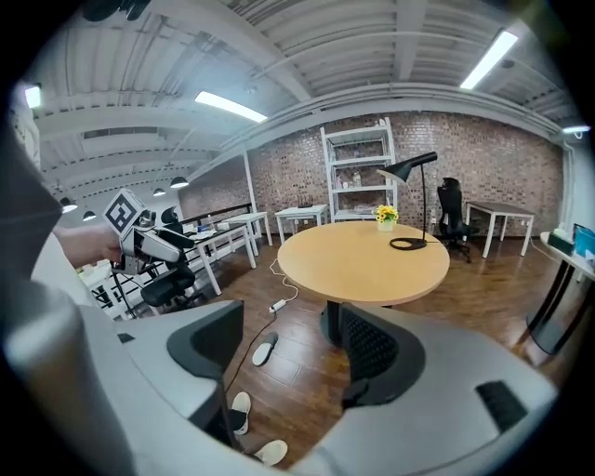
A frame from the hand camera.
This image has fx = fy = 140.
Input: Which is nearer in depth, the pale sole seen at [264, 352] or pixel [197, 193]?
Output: pale sole seen at [264, 352]
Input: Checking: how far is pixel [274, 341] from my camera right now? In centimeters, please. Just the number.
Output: 102.7
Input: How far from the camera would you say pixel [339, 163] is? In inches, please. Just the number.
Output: 80.8
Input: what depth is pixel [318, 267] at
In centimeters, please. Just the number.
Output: 67.3
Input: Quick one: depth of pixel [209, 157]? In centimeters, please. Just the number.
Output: 417.4
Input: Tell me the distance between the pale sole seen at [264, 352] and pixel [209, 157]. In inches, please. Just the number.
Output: 224.1
